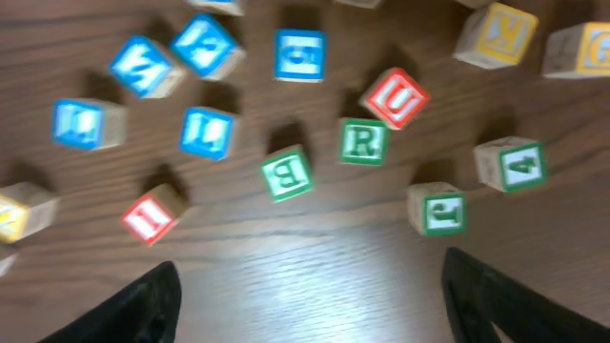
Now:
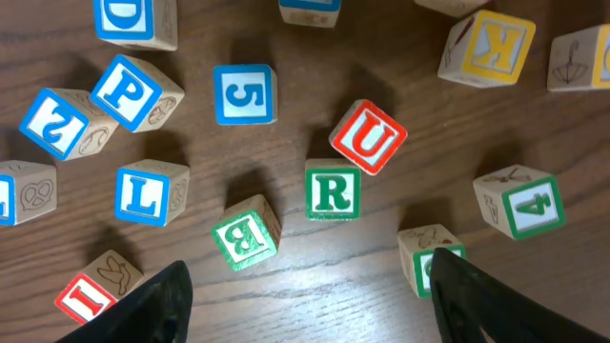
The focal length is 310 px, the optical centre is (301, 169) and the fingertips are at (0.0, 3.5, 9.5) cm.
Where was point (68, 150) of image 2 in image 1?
[145, 89]
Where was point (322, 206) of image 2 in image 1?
[352, 152]
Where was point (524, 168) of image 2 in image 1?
[517, 138]
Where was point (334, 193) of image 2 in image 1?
[363, 142]
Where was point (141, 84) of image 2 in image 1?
[217, 38]
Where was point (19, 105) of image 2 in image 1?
[101, 51]
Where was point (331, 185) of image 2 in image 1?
[362, 135]
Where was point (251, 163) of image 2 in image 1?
[292, 117]
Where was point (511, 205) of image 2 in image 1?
[504, 163]
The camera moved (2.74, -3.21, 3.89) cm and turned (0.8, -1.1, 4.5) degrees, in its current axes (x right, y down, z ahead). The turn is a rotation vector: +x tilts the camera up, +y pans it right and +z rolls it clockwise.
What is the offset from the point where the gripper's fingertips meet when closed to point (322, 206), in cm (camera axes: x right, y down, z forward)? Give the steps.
Same point in image 1: (352, 152)
Lens distortion: small
Without the rotation = (352, 152) rotated by (-0.8, 1.1, -4.5) degrees = (357, 152)
Shift in y = 152 − 206 = -54 px
Pixels from centre = 152 − 169 = -17 px
Depth = (focal length × move down − pixels from centre × move ahead) ÷ shift = (310 × (-3.21) − (-17) × 3.89) ÷ (-54) = (-995.1 − (-66.13)) ÷ (-54) = -928.97 ÷ (-54) = 17.2 cm
Right of the camera = (x − centre x) × depth ÷ focal length = (322 − 301) × 17.2 ÷ 310 = 1.2 cm
Down from the camera = (y − centre y) × depth ÷ focal length = (206 − 169) × 17.2 ÷ 310 = 2.1 cm
From the fingertips = (right, down, depth) − fingertips = (1.2, 2.1, 17.2) − (0.0, 3.5, 9.5) = (1.2, -1.4, 7.7) cm
Would closing now pinch that exact spot? no
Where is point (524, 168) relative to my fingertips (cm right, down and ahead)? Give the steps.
Same point in image 1: (517, 138)
Lens distortion: small
Without the rotation = (517, 138) rotated by (-0.8, 1.1, -4.5) degrees = (523, 125)
Shift in y = 125 − 168 = -43 px
Pixels from centre = 125 − 169 = -44 px
Depth = (focal length × move down − pixels from centre × move ahead) ÷ shift = (310 × (-3.21) − (-44) × 3.89) ÷ (-43) = (-995.1 − (-171.16)) ÷ (-43) = -823.94 ÷ (-43) = 19.2 cm
Right of the camera ≈ 14.0 cm
Down from the camera ≈ -0.1 cm
From the fingertips = (right, down, depth) − fingertips = (14.0, -0.1, 19.2) − (0.0, 3.5, 9.5) = (14.0, -3.6, 9.7) cm
Would closing now pinch that exact spot? no
